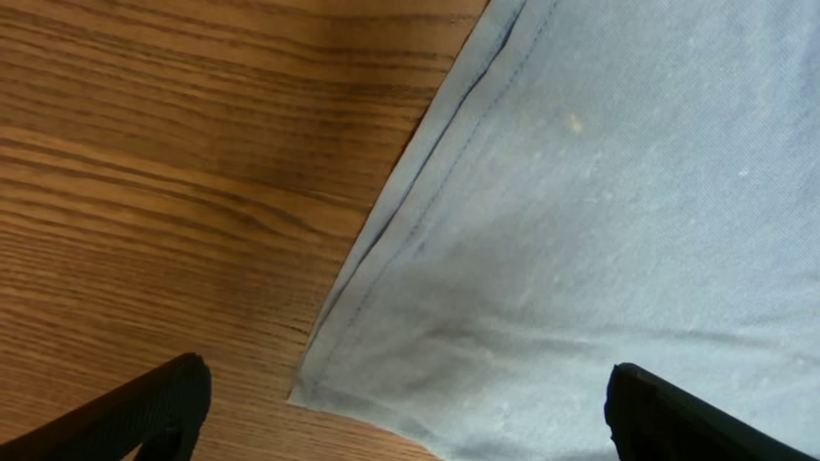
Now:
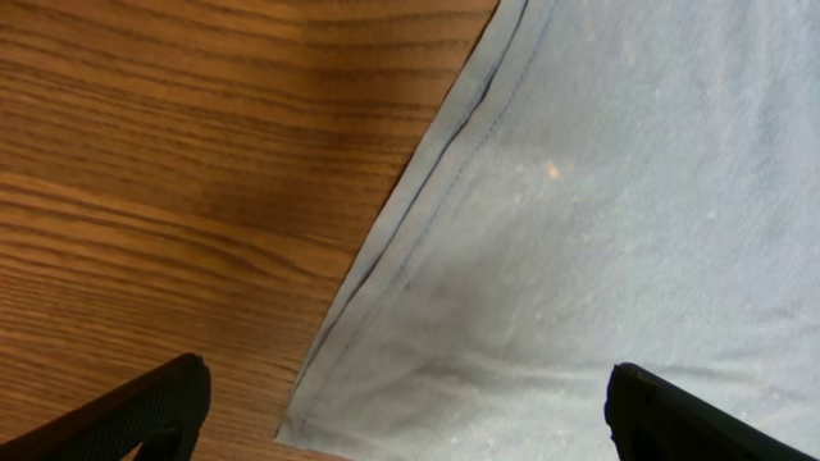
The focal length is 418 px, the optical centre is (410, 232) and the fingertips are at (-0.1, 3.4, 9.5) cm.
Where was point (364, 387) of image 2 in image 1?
[376, 349]
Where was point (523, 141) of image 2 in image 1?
[545, 93]
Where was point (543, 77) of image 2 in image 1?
[568, 23]
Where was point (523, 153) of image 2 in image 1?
[544, 106]
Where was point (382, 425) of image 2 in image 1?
[394, 388]
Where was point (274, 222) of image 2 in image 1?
[284, 179]
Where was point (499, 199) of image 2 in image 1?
[518, 155]
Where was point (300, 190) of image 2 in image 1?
[310, 145]
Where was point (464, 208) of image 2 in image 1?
[482, 164]
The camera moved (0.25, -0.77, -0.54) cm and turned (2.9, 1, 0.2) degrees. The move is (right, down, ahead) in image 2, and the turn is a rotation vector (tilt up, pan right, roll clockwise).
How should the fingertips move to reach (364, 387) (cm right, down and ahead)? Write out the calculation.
In image 1: (376, 349)
Lens distortion: small
Without the rotation = (376, 349) rotated by (-2.9, -1, -0.2) degrees = (369, 373)
Shift in y = 373 - 387 = -14 px
Pixels from centre = 373 - 232 = 141 px
Depth = (focal length × move down - pixels from centre × move ahead) / shift = (418 × (-0.77) - 141 × (-0.54)) / (-14) = (-321.86 - (-76.14)) / (-14) = -245.72 / (-14) = 17.6 cm
Right of the camera = (x - centre x) × depth / focal length = (364 - 410) × 17.6 / 418 = -1.9 cm
Down from the camera = (y - centre y) × depth / focal length = (387 - 232) × 17.6 / 418 = 6.5 cm
From the fingertips = (right, down, depth) - fingertips = (-1.9, 6.5, 17.6) - (-0.1, 3.4, 9.5) = (-1.8, 3.1, 8.1) cm
Would closing now pinch that exact spot? no
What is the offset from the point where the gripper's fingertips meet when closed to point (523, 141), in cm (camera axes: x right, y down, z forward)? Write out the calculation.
In image 1: (545, 93)
Lens distortion: small
Without the rotation = (545, 93) rotated by (-2.9, -1, -0.2) degrees = (535, 116)
Shift in y = 116 - 141 = -25 px
Pixels from centre = 116 - 232 = -116 px
Depth = (focal length × move down - pixels from centre × move ahead) / shift = (418 × (-0.77) - (-116) × (-0.54)) / (-25) = (-321.86 - 62.64) / (-25) = -384.5 / (-25) = 15.4 cm
Right of the camera = (x - centre x) × depth / focal length = (523 - 410) × 15.4 / 418 = 4.2 cm
Down from the camera = (y - centre y) × depth / focal length = (141 - 232) × 15.4 / 418 = -3.4 cm
From the fingertips = (right, down, depth) - fingertips = (4.2, -3.4, 15.4) - (-0.1, 3.4, 9.5) = (4.3, -6.8, 5.9) cm
Would closing now pinch that exact spot? no
